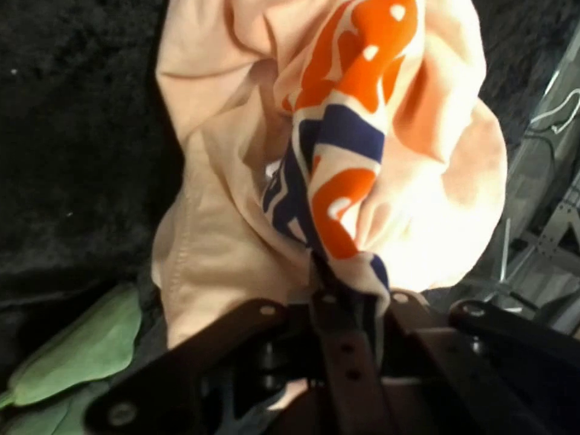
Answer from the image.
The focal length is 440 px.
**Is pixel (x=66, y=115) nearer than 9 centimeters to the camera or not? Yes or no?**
No.

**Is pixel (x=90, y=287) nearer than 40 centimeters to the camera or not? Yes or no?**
Yes.

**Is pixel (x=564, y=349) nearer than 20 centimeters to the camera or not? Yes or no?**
Yes.

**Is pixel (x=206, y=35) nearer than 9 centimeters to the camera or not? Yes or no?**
No.

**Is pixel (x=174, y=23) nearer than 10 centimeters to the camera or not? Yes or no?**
No.

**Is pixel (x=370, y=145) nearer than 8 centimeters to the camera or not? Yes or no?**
No.

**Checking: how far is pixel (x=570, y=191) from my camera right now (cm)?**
198 centimeters.

